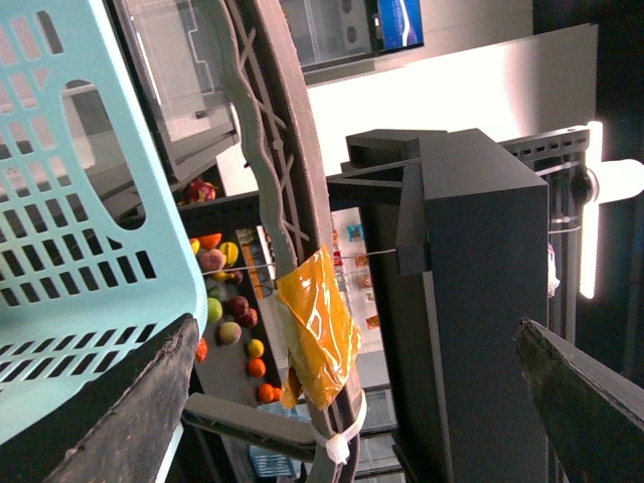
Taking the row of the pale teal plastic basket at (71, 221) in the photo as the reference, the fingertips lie below it.
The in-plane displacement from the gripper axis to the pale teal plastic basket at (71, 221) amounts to 19.0 centimetres left and 6.1 centimetres down.
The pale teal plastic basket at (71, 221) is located 27.1 centimetres from the end effector's fingertips.
